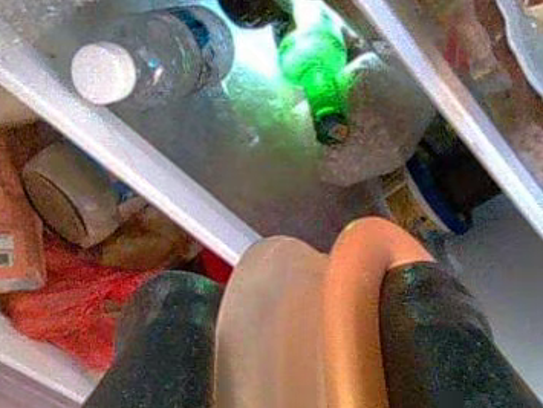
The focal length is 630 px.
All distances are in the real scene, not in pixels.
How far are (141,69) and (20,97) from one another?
62 millimetres

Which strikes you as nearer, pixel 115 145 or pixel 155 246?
pixel 115 145

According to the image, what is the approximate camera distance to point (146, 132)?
1.189ft

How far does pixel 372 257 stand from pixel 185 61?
28.2 centimetres

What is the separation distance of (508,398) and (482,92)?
0.867 ft

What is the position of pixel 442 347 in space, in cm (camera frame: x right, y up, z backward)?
(2.0, -1.7, -7.1)

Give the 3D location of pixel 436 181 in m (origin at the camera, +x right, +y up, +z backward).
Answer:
(0.162, 0.022, -0.627)

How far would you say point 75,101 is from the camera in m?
0.320

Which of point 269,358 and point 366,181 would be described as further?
point 366,181

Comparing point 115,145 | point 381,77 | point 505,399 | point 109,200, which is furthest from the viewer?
point 381,77

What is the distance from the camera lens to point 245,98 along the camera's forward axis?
531mm

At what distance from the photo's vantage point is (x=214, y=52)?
0.389m

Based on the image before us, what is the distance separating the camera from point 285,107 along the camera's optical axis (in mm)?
585

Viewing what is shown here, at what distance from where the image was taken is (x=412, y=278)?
87 millimetres

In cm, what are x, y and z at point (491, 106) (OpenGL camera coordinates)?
(10.6, 4.7, -31.0)

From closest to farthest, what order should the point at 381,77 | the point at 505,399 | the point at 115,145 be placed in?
the point at 505,399
the point at 115,145
the point at 381,77

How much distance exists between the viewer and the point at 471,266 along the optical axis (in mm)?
624

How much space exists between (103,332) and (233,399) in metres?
0.415

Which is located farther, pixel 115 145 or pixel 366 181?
pixel 366 181

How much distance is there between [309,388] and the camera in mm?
77

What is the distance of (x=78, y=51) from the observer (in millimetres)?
308

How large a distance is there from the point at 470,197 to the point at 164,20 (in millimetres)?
384
